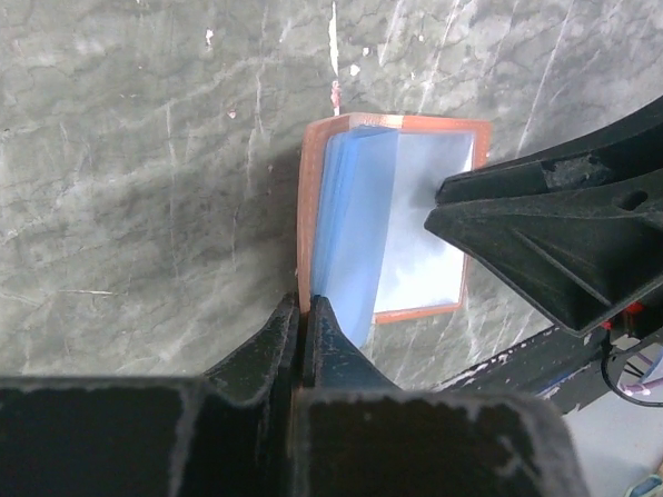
1. Please determine whether the spot at pixel (158, 219) is closer to the camera than the spot at pixel (661, 397).
Yep
2. From the camera, how far is the spot at pixel (81, 287)?
15.1 cm
3. Let me check the distance from the spot at pixel (151, 311) to the spot at pixel (502, 174).
15.9 cm
4. what depth is the spot at pixel (151, 311) at
16.7 cm
5. Relative to the camera, is the spot at pixel (20, 218) farther off than the spot at pixel (76, 351)?
Nope
6. What distance is there between the spot at pixel (81, 287) and the spot at pixel (20, 218)?
3.0 cm
